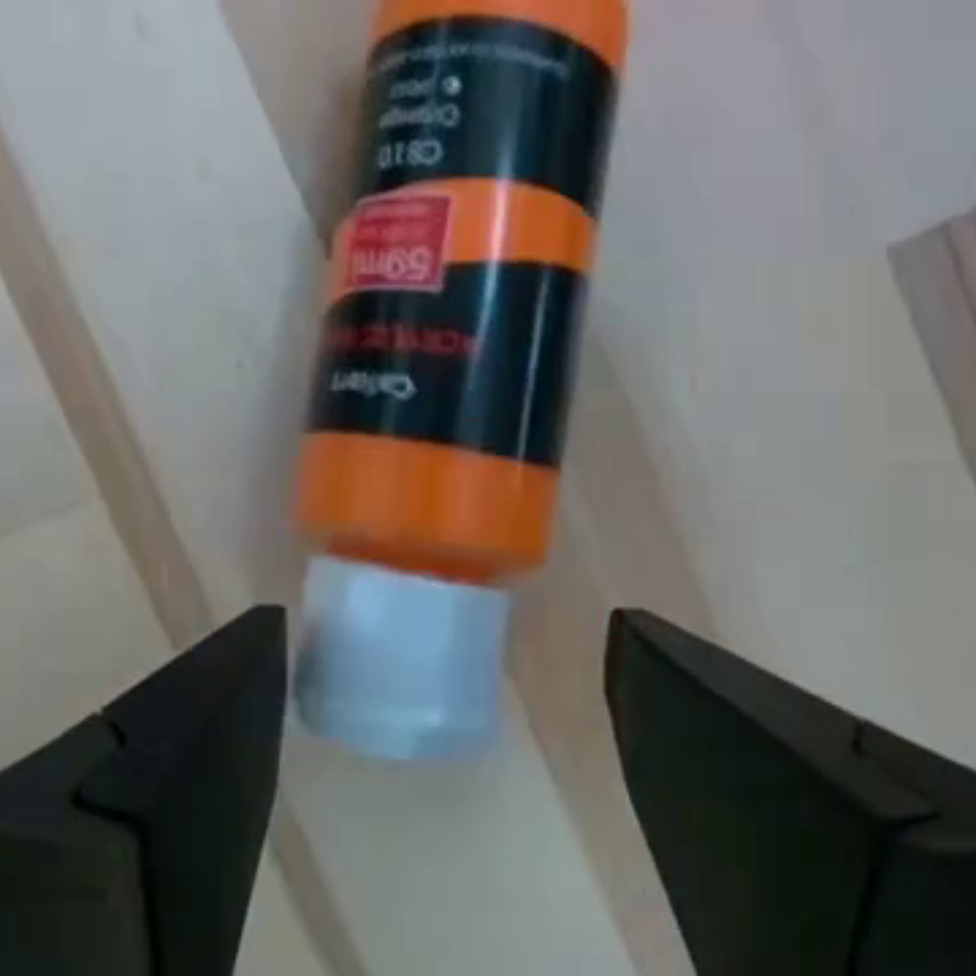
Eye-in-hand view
Depth-wise, along the approach, the paint bottle @ (464, 234) lies in front of the fingers by 0.9cm.
Looking through the wrist camera, the vertical separation between the gripper's forward line and the paint bottle @ (464, 234) is 4.8cm up.
